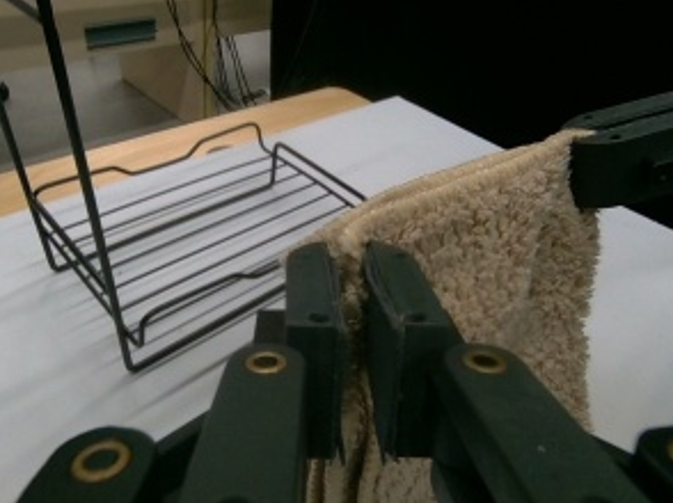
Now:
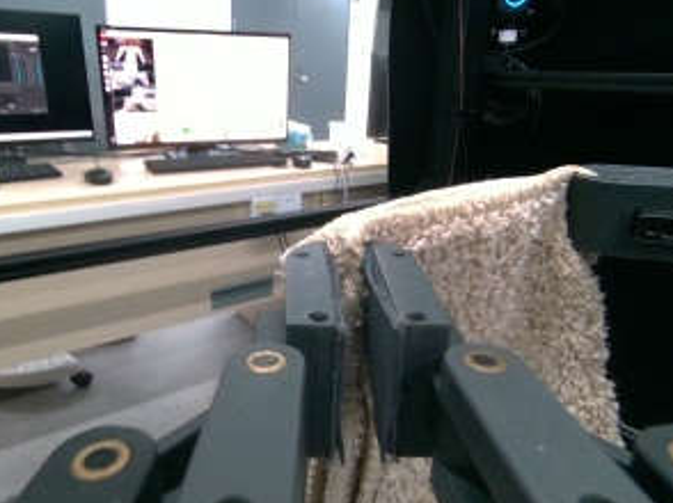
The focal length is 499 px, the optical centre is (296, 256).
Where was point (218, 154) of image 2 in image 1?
out of view
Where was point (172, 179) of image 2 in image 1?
out of view
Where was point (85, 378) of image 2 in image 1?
out of view
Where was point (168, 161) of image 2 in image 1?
out of view
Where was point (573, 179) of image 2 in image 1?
moved
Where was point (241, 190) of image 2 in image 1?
out of view
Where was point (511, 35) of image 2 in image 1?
out of view
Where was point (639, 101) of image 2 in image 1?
out of view
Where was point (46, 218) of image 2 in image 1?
out of view
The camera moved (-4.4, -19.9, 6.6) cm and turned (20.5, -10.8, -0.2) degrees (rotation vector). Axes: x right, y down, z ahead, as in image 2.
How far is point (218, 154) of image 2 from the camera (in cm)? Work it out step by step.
Match in image 1: out of view, so can't triangulate
Estimated depth: about 163.6 cm
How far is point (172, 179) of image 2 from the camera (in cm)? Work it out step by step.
Match in image 1: out of view, so can't triangulate
Estimated depth: about 139.0 cm
